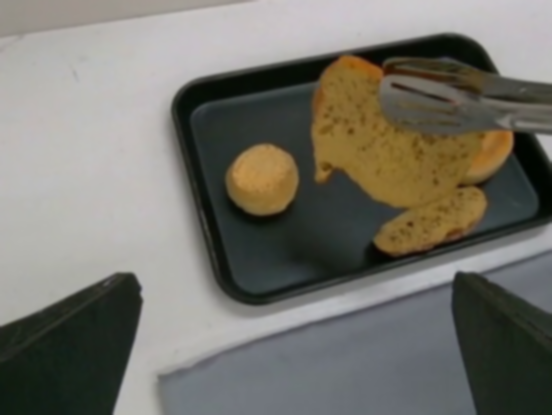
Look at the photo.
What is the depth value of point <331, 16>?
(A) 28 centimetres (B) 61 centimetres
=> B
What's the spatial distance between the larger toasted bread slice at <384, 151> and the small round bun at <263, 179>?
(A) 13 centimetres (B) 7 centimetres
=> A
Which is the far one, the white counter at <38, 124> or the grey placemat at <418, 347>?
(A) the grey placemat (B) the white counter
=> B
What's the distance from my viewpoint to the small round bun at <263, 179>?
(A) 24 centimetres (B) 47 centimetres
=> B
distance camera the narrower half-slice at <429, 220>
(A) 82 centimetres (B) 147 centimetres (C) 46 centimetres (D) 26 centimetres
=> C
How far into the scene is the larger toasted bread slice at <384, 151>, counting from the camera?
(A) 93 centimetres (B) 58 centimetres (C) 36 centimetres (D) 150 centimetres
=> C
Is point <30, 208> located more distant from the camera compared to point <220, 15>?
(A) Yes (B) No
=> B
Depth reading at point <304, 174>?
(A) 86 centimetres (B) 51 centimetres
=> B
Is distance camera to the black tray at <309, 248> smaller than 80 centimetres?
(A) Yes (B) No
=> A
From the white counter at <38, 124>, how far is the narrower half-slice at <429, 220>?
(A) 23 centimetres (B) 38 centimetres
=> B
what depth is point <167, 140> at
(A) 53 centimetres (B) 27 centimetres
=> A
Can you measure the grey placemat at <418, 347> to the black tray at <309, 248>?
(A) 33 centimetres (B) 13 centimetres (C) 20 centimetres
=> B
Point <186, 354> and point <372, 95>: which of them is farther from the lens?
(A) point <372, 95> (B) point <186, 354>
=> B
